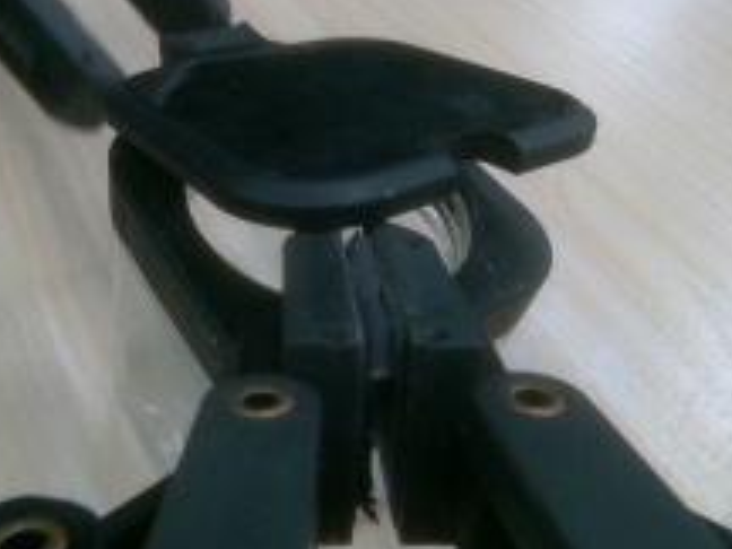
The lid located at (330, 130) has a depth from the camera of 11.4 centimetres.
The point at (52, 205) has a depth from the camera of 23.4 centimetres.
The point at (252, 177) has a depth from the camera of 9.8 centimetres.
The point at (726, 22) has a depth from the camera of 45.2 centimetres.
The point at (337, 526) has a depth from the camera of 7.7 centimetres.
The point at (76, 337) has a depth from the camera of 20.4 centimetres.
